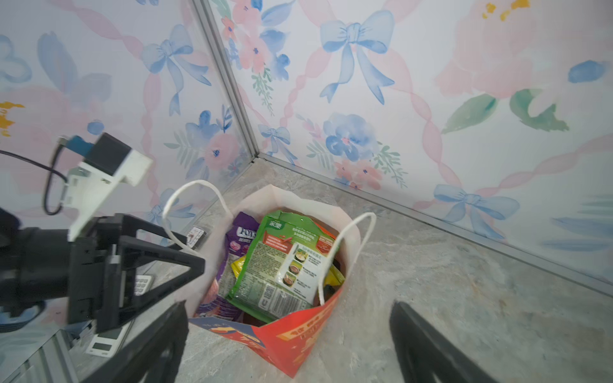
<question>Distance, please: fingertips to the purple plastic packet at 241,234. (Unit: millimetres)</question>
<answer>around 236 millimeters</answer>
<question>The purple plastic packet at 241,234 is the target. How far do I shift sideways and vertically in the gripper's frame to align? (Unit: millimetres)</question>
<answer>left 69 millimeters; down 110 millimeters</answer>
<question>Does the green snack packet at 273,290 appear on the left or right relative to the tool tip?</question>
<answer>left</answer>
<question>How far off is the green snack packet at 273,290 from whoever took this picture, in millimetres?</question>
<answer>around 299 millimeters</answer>
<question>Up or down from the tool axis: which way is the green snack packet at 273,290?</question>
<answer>down</answer>
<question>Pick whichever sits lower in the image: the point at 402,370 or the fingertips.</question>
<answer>the point at 402,370</answer>
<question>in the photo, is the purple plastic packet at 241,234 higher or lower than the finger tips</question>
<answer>higher</answer>
